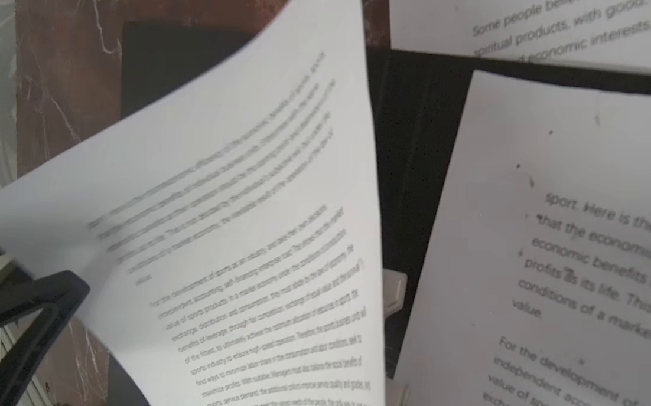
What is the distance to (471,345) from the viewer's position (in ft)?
0.416

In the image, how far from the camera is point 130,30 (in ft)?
1.012

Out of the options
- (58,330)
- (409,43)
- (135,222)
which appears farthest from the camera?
(135,222)

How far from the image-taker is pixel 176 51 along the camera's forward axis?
26.6cm

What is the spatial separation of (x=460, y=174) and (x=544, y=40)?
44mm

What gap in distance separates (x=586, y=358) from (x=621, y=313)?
0.62 inches

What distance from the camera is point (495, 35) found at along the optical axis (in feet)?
0.421

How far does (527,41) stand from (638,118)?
0.040 metres

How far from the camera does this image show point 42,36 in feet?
1.525

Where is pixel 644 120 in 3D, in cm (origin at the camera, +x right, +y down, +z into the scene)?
(8.3, -2.0, 9.7)

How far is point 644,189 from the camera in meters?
0.096

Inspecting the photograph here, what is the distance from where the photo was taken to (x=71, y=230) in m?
0.201

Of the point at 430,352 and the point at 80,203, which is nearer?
the point at 430,352

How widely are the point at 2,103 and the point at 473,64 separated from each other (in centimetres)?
68.0

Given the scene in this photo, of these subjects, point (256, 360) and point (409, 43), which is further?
point (256, 360)

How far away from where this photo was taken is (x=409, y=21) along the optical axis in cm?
15.2

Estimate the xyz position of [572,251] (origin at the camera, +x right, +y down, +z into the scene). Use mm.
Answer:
(72, 13, 106)

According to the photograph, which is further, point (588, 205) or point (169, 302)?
point (169, 302)

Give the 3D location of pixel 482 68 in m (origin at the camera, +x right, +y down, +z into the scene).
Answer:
(0.051, -0.040, 0.129)

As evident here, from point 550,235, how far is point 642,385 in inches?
1.76

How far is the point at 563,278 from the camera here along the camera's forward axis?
0.108 meters

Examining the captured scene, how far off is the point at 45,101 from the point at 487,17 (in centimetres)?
47.4

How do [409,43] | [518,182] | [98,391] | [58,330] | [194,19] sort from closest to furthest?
[518,182]
[409,43]
[58,330]
[194,19]
[98,391]
